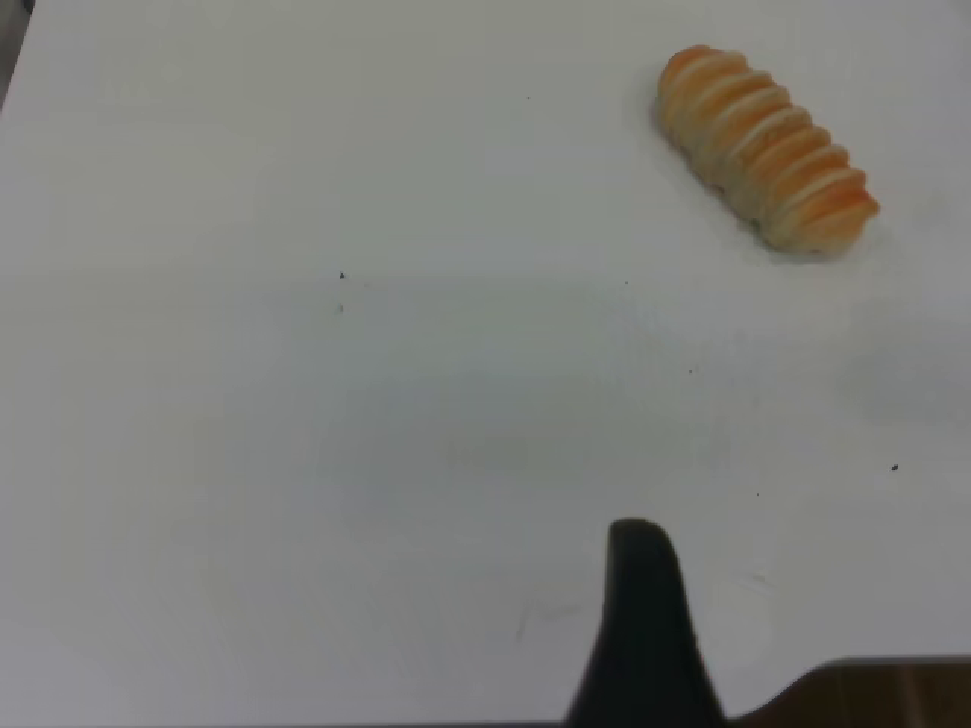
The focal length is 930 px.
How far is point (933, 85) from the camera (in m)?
0.572
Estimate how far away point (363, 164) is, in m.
0.535
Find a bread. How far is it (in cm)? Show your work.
Pixel: (753, 144)
Edge pixels: (669, 59), (852, 242)
Apparent size = √((852 − 669)² + (242 − 59)²) = 259 px
Physical size ≈ 14.7 cm
Distance = focal length × physical size / apparent size = 930 × 14.7 / 259 = 52.8 cm
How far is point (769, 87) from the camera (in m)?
0.519
